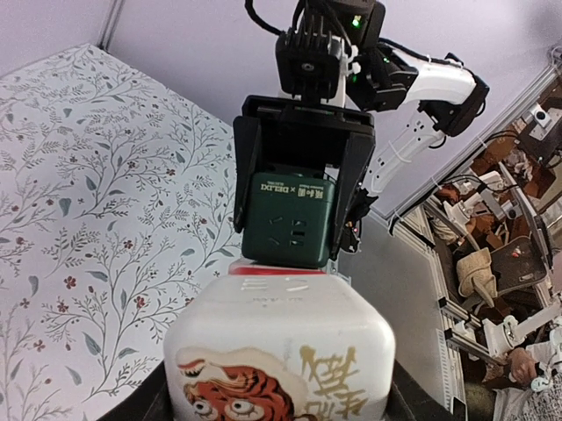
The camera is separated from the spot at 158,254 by 41cm.
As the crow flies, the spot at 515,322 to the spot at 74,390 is 118cm.
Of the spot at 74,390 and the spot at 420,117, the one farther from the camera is the spot at 420,117.
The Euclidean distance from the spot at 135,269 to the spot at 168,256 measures 6cm.
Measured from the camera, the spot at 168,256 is 42cm away.
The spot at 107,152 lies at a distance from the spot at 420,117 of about 56cm.
